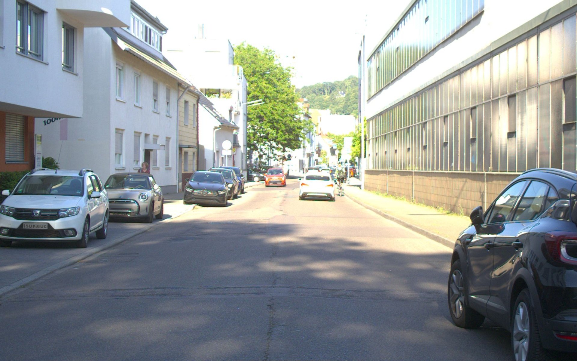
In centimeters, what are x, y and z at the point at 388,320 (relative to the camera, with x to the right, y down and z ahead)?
(104, 146, 1053)

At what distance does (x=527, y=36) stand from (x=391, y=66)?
111 feet

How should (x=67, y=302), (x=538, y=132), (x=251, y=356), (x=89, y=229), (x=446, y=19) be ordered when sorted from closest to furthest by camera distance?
(x=251, y=356), (x=67, y=302), (x=89, y=229), (x=538, y=132), (x=446, y=19)

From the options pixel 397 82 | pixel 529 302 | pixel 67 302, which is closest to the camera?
pixel 529 302

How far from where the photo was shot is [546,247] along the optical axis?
24.2 ft

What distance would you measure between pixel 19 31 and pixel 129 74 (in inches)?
620

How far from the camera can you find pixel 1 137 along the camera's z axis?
30693mm

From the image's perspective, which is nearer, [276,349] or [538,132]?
[276,349]

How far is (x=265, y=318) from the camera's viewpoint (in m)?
10.5

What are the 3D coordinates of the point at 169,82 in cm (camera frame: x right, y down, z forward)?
(-592, -471, 5188)

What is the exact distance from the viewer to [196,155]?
62125 mm

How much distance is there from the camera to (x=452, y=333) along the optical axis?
9.90m

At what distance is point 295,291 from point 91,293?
2593mm

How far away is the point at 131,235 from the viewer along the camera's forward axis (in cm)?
2396

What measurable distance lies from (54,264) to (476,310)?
29.7 ft

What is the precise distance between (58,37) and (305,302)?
21326 millimetres

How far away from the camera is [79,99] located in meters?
33.7

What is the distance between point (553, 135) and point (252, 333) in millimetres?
14217

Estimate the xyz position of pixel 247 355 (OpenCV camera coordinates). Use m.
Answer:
(-0.32, 1.44, 8.36)

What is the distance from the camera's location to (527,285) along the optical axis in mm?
7770

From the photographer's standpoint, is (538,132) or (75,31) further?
(75,31)

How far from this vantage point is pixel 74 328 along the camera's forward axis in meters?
10.0

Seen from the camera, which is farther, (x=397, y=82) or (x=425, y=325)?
(x=397, y=82)
